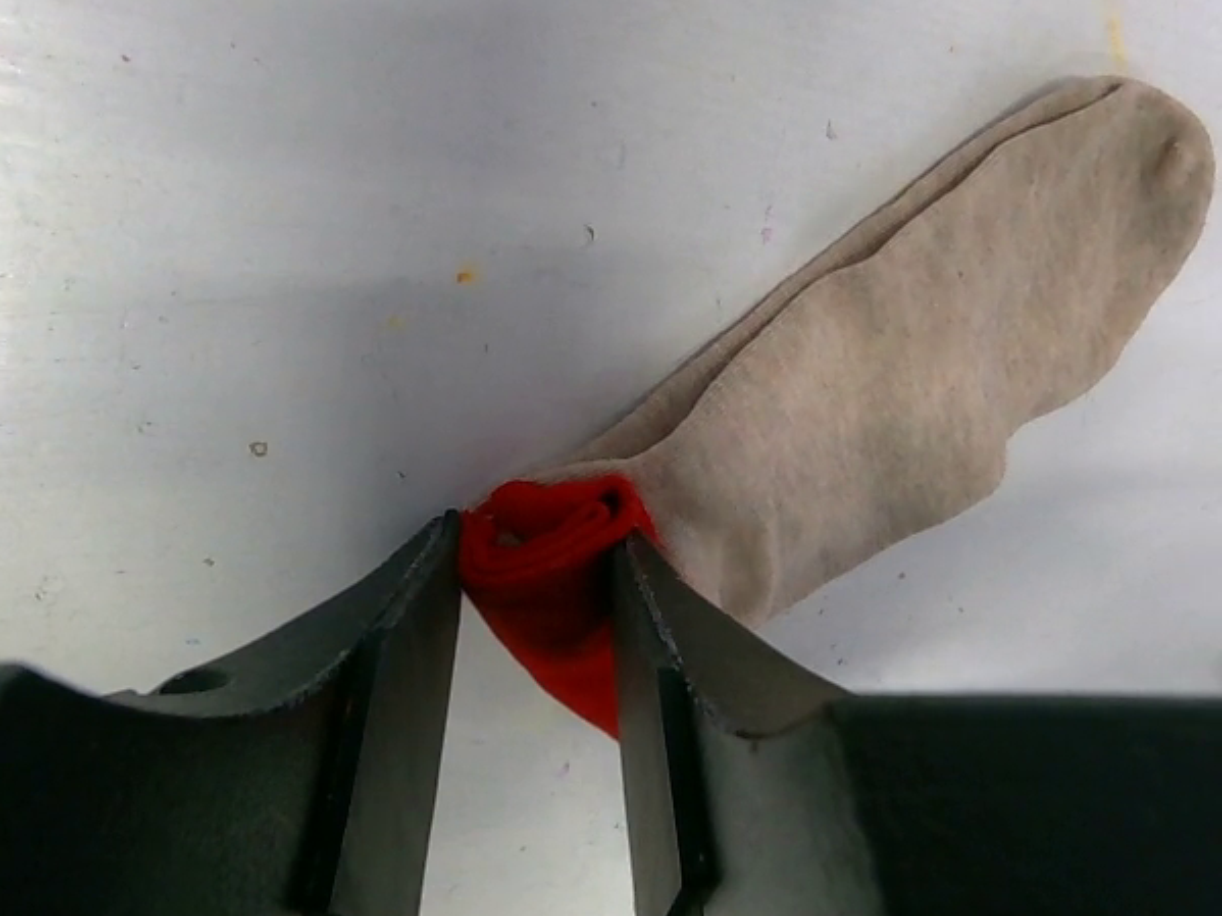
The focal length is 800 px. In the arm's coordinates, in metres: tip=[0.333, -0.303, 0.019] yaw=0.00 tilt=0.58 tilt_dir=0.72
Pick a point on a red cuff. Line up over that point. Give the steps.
Red cuff: at (539, 543)
Going straight down, the gripper lands at: (534, 536)
Gap right in the image ≈ -0.002 m
Gap up in the image ≈ 0.004 m
Image right, in the arm's axes = (cos(yaw), sin(yaw)) = (cos(0.00), sin(0.00)) = (1.000, 0.000)
Image up, in the arm's axes = (-sin(yaw), cos(yaw)) = (0.000, 1.000)
Move = gap right · image right + gap up · image up = -0.002 · (1.000, 0.000) + 0.004 · (0.000, 1.000) = (-0.002, 0.004) m
New position = tip + move = (0.333, -0.303) + (-0.002, 0.004) = (0.331, -0.299) m
Length of the move = √((-0.002)² + 0.004²) = 0.004 m
Lined up already (within 0.02 m)? 0.004 < 0.02, so yes
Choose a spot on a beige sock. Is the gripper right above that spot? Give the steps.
Beige sock: at (896, 376)
Going straight down, the gripper lands at: (534, 536)
Gap right in the image ≈ 0.088 m
Gap up in the image ≈ 0.016 m
Image right, in the arm's axes = (cos(yaw), sin(yaw)) = (cos(0.00), sin(0.00)) = (1.000, 0.000)
Image up, in the arm's axes = (-sin(yaw), cos(yaw)) = (0.000, 1.000)
Move = gap right · image right + gap up · image up = 0.088 · (1.000, 0.000) + 0.016 · (0.000, 1.000) = (0.088, 0.016) m
New position = tip + move = (0.333, -0.303) + (0.088, 0.016) = (0.421, -0.287) m
Length of the move = √(0.088² + 0.016²) = 0.089 m
Lined up (within 0.02 m)? 0.089 ≥ 0.02, so no
